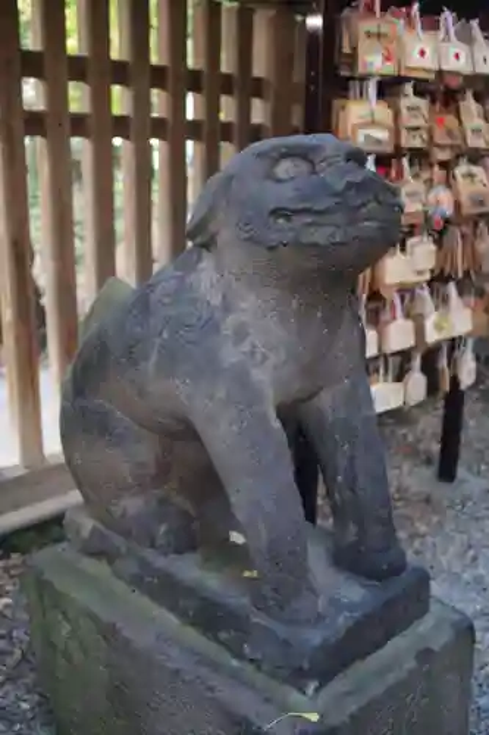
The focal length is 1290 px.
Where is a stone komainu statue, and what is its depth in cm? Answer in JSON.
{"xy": [245, 374], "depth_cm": 188.0}
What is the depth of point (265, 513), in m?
1.894
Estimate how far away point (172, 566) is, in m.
2.086
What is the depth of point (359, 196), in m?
1.786
